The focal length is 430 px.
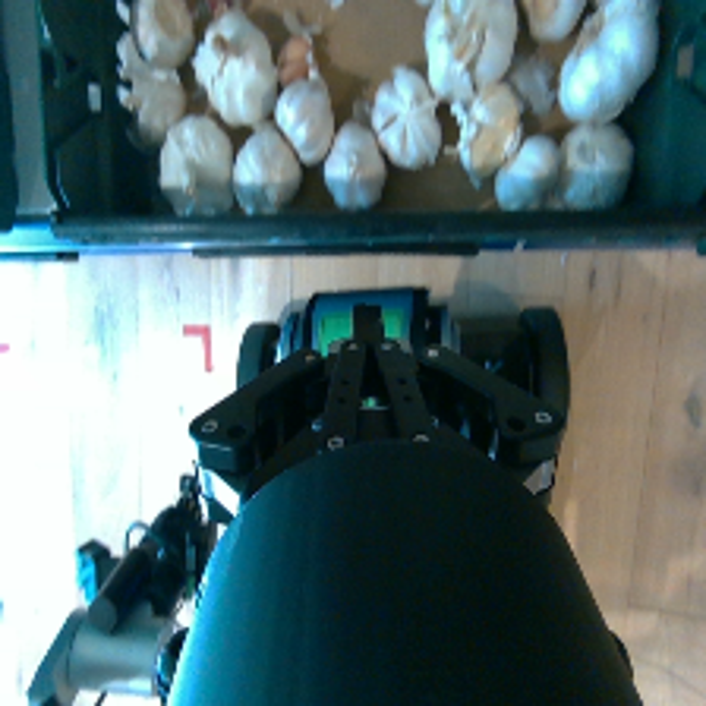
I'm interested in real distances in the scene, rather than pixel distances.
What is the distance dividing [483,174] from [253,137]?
0.144m

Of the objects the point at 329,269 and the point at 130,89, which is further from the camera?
the point at 329,269

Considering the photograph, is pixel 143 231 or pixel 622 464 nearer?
pixel 143 231

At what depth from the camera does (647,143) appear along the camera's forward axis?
0.772 feet

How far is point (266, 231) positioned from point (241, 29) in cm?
10.4

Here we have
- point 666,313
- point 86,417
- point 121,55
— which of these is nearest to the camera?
point 121,55

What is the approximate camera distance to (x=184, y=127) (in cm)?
27.3

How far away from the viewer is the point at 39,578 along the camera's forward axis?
3.211 ft

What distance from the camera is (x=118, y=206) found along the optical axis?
10.98 inches

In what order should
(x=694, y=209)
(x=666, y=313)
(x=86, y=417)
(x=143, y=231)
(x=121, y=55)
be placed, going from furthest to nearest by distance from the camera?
1. (x=86, y=417)
2. (x=666, y=313)
3. (x=121, y=55)
4. (x=143, y=231)
5. (x=694, y=209)

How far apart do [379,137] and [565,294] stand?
0.587 meters

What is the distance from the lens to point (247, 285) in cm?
82.8

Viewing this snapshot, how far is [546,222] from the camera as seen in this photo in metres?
0.204

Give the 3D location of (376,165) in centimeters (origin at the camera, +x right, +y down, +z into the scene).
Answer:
(1.7, -8.5, 26.5)

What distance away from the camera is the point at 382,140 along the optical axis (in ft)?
0.864

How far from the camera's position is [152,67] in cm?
26.7

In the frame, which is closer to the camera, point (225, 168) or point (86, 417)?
point (225, 168)

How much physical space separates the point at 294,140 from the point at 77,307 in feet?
2.716

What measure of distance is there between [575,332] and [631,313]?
93mm

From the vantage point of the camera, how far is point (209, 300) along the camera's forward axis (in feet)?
2.770

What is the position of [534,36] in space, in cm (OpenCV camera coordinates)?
(11.0, -13.9, 25.3)

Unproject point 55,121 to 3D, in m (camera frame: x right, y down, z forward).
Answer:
(-0.167, -0.098, 0.242)

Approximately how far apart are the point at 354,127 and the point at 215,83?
0.288ft
